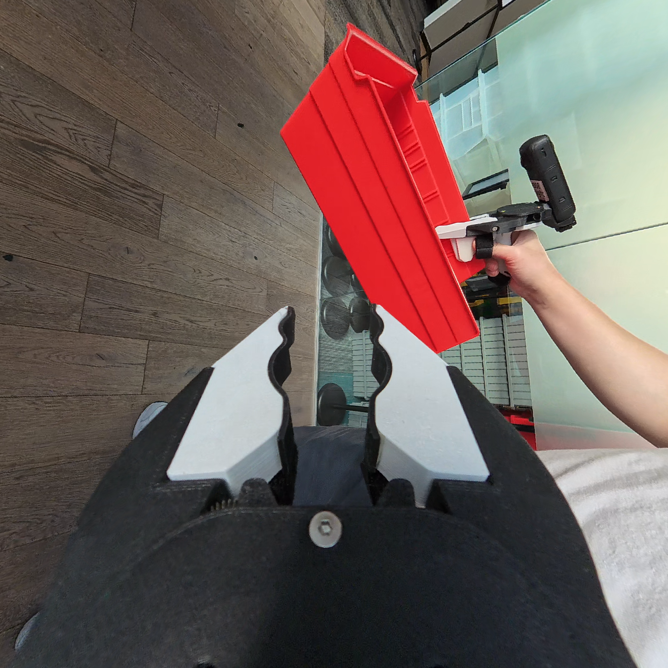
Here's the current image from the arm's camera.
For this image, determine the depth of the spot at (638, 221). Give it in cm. Roughly 79 cm
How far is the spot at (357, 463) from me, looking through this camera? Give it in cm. Roughly 42 cm
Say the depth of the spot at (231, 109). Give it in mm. Roughly 1195 mm
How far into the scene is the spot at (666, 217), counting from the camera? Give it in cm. Roughly 76 cm
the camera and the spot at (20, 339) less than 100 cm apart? Yes
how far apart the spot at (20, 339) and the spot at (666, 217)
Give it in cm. Roughly 168 cm
